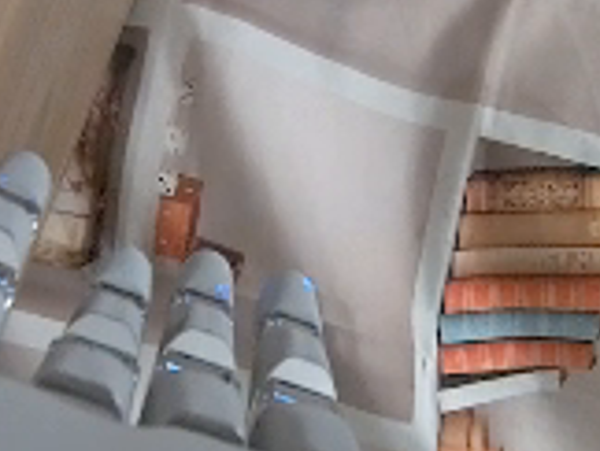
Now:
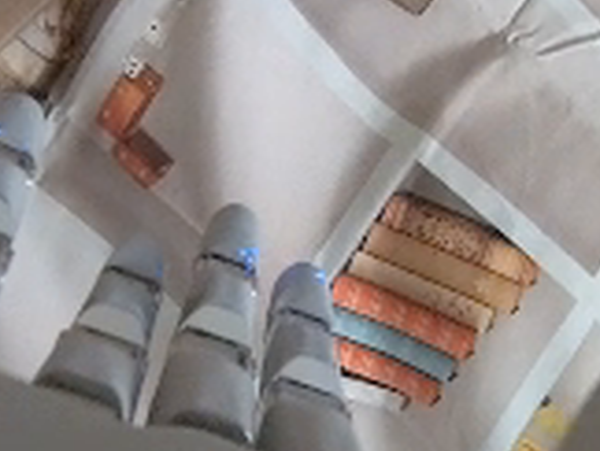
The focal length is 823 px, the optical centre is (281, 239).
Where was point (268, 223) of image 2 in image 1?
[354, 269]
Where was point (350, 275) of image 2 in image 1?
[456, 279]
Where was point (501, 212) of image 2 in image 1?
[583, 146]
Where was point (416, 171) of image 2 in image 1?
[482, 147]
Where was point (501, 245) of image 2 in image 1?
[597, 179]
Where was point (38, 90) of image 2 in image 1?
[88, 250]
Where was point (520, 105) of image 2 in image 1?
[558, 28]
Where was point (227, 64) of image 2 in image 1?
[255, 135]
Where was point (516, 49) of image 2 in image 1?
out of view
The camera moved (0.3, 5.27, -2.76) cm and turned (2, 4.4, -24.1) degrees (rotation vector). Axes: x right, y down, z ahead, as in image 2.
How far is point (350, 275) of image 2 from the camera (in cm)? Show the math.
Same point in image 1: (456, 279)
Lens distortion: small
With the camera's turn undone = (456, 279) rotated by (-2, -4.4, 24.1) degrees = (356, 361)
Disparity in y = 361 - 275 = 86 px
Pixels from centre = 361 - 239 = 122 px
Depth = (focal length * move down - pixels from centre * move ahead) / disparity = (823 * 5.27 - 122 * (-2.76)) / 86 = (4337.21 - (-336.72)) / 86 = 4673.93 / 86 = 54.3 cm
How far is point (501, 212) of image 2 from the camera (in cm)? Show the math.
Same point in image 1: (583, 146)
Lens distortion: small, but non-square pixels can throw off triangulation
Estimated depth ~ 54.2 cm
